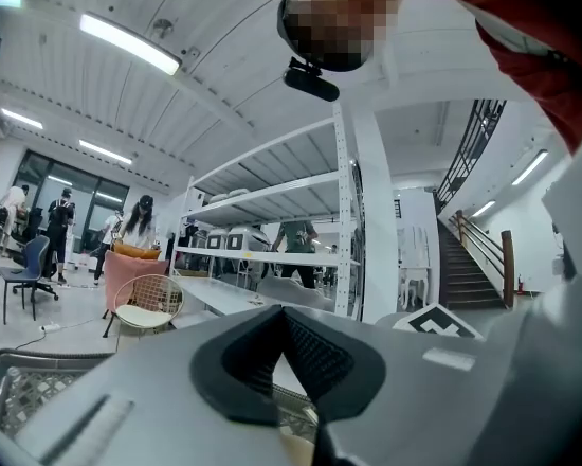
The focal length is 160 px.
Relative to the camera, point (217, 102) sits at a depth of 1.53m.
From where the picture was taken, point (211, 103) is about 1.46m away.
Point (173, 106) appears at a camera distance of 1.54m.
